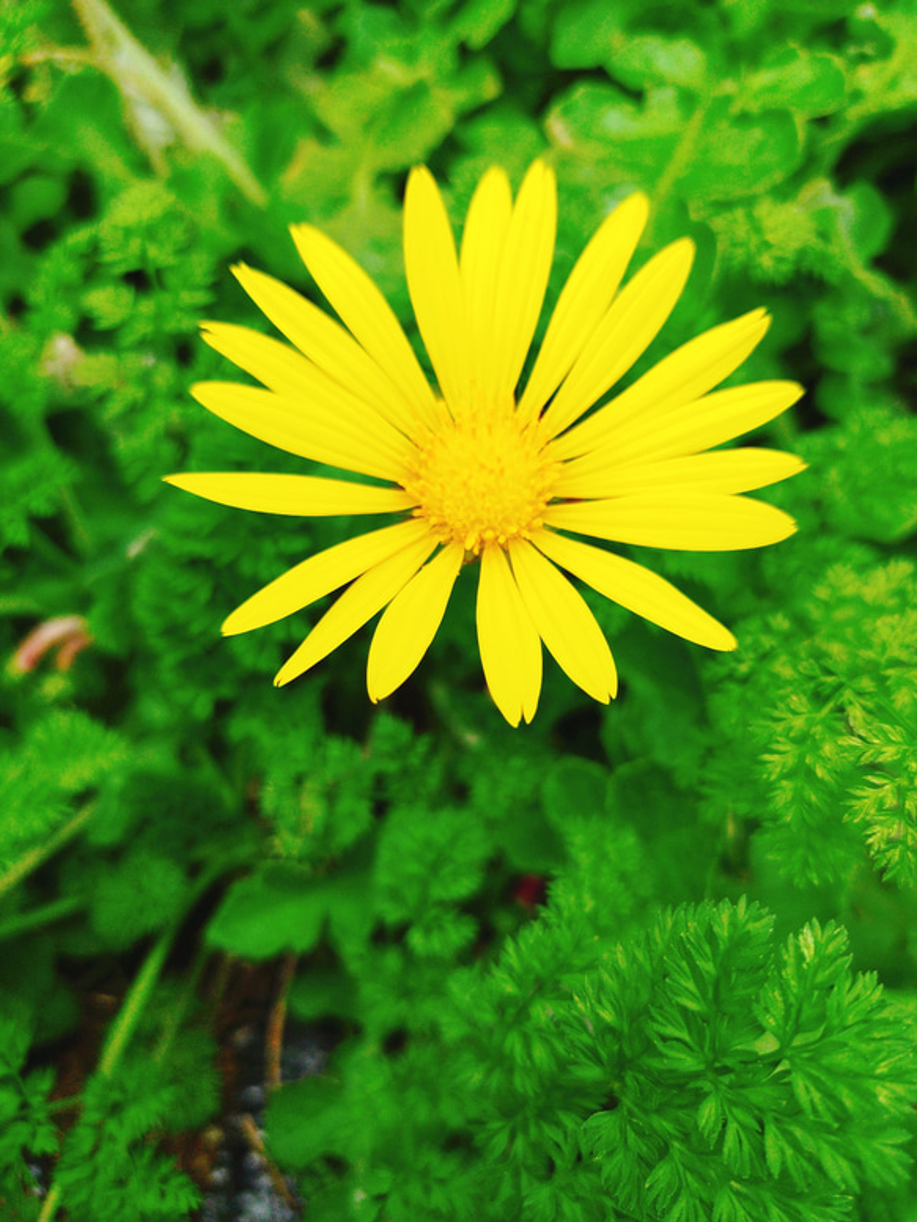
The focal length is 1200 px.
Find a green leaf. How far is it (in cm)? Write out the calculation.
Pixel: (269, 914)
Edges: (206, 936), (327, 894)
Span in the image = √((327 − 206)² + (936 − 894)²) = 128 px
Real span ≈ 1.3 cm
Distance = focal length × real span ÷ span in the image = 1200 × 1.3 ÷ 128 = 12.2 cm
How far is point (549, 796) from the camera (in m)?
0.12
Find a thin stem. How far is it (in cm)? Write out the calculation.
Pixel: (277, 1023)
Edges: (269, 1090), (288, 955)
Span in the image = √((288 − 269)² + (1090 − 955)²) = 136 px
Real span ≈ 1.5 cm
Distance = focal length × real span ÷ span in the image = 1200 × 1.5 ÷ 136 = 13.2 cm
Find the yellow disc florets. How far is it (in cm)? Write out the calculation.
Pixel: (482, 482)
Edges: (405, 486), (552, 477)
Span in the image = √((552 − 405)² + (486 − 477)²) = 147 px
Real span ≈ 1.3 cm
Distance = focal length × real span ÷ span in the image = 1200 × 1.3 ÷ 147 = 10.6 cm
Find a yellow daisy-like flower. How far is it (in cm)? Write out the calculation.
Pixel: (494, 439)
Edges: (192, 392), (801, 463)
Span in the image = √((801 − 192)² + (463 − 392)²) = 613 px
Real span ≈ 5.2 cm
Distance = focal length × real span ÷ span in the image = 1200 × 5.2 ÷ 613 = 10.2 cm
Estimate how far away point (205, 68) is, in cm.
16.0
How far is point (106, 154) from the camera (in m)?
0.14
